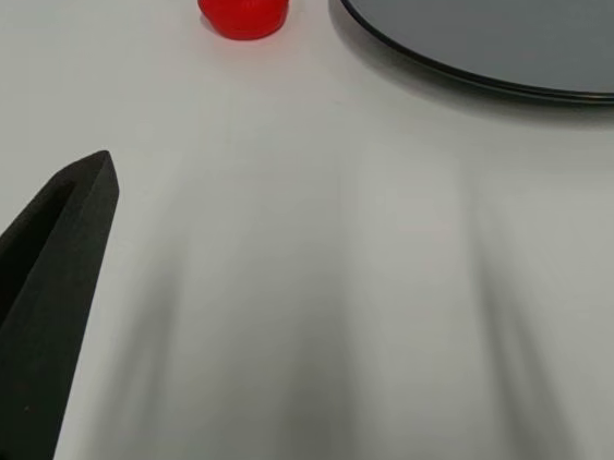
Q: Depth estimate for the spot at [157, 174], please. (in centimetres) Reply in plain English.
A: The depth of the spot at [157, 174] is 27.9 centimetres.
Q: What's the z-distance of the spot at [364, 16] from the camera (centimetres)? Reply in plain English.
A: Looking through the camera, the spot at [364, 16] is about 32.0 centimetres away.
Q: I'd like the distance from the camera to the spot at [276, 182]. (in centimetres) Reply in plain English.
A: The depth of the spot at [276, 182] is 26.9 centimetres.
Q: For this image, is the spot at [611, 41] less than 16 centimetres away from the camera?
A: No
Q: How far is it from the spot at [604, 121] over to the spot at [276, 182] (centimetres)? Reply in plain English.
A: The 3D distance between the spot at [604, 121] and the spot at [276, 182] comes to 13.3 centimetres.
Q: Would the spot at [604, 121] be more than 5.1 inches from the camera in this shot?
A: Yes
